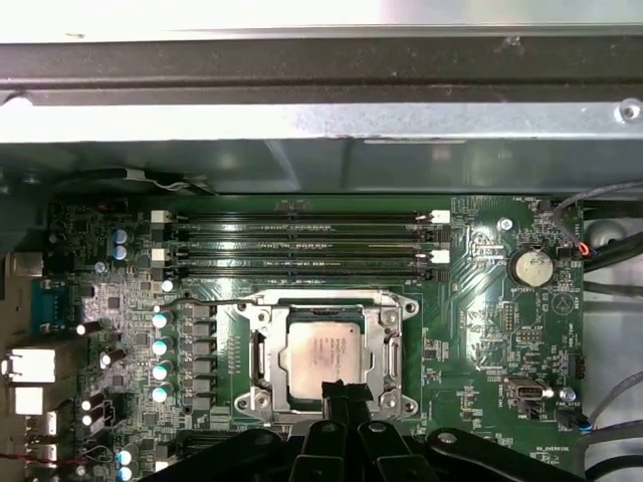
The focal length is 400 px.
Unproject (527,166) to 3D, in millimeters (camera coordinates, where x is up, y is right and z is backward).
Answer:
(31, 79, -150)

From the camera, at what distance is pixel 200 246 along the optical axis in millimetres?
223

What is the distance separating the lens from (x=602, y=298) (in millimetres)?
234

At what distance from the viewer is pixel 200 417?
0.740ft

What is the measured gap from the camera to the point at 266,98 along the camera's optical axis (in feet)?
0.243

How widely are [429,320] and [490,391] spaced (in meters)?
0.052

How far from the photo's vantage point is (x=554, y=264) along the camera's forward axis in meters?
0.219

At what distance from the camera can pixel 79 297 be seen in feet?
0.747

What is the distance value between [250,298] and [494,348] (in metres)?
0.139

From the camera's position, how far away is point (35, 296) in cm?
21.8

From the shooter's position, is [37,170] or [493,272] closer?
[37,170]

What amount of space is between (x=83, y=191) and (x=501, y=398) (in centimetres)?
25.7

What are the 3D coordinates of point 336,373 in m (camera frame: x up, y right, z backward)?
(-0.069, 0.008, -0.215)

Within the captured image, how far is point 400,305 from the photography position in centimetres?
21.8

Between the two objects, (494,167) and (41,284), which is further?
(41,284)

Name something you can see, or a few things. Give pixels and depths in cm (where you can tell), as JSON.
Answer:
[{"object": "thin wire lever", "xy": [223, 302]}, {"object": "cpu cover", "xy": [263, 346], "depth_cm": 21.8}]

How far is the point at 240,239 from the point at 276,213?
0.025 m

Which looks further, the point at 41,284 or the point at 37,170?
the point at 41,284
